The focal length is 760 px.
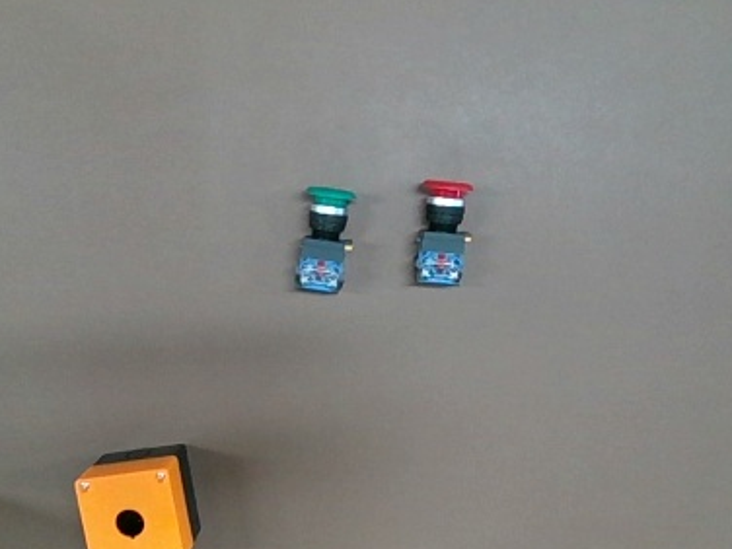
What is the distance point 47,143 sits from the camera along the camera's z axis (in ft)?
1.920

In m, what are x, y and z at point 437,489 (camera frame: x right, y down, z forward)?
(0.059, 0.178, 0.613)

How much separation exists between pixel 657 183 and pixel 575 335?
133mm

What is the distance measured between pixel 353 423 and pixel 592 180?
26.8 centimetres

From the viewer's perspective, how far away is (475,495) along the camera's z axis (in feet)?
2.012

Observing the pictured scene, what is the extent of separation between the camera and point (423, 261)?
1.869ft

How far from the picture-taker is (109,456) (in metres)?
0.604

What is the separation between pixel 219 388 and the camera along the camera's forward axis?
60.3 cm

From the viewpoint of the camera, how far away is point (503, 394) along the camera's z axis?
606 millimetres

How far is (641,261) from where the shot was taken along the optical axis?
598 millimetres

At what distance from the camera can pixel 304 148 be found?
0.587 metres

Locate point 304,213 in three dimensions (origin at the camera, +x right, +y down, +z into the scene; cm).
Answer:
(-4.8, -4.7, 59.2)

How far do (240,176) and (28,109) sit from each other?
0.171 meters

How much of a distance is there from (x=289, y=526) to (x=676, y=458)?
32.4 cm

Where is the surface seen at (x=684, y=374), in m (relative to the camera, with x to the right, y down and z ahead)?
(0.256, 0.081, 0.606)

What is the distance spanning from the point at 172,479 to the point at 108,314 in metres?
0.143

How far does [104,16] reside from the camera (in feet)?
1.894

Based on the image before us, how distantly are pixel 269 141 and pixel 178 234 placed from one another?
10.2 centimetres
